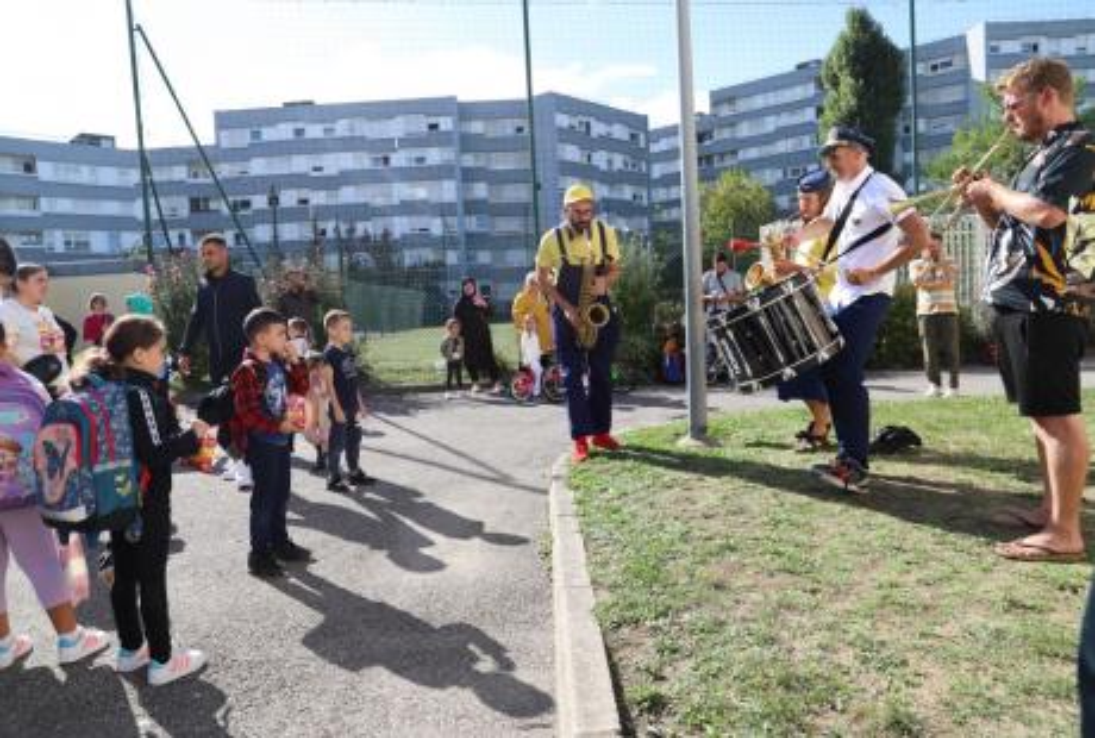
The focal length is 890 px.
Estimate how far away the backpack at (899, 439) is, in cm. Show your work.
Edges: (871, 443), (922, 441)
True span: about 38.8 cm
Apparent span = sqrt((922 - 871)^2 + (443 - 441)^2) = 51 px
Distance from the camera = focal length * true span / apparent span = 890 * 38.8 / 51 = 677.1 cm
